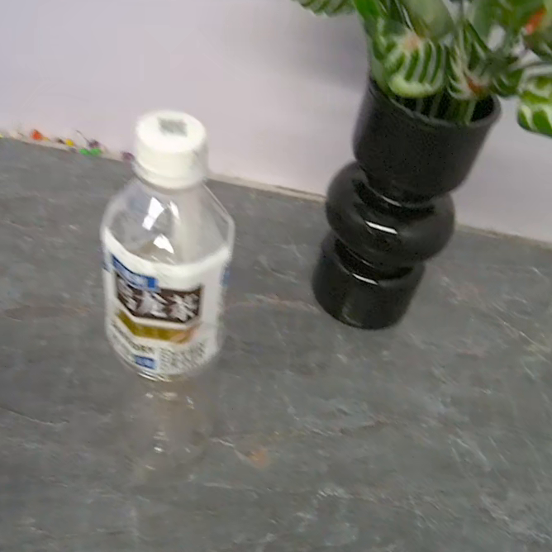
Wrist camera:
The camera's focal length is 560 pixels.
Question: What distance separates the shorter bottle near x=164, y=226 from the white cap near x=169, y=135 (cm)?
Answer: 3.5 cm.

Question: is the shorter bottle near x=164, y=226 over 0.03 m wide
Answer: Yes.

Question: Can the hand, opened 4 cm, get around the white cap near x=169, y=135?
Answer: Yes.

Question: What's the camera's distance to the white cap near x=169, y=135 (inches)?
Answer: 9.0 in.

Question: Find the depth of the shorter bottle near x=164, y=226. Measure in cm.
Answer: 24.2 cm.

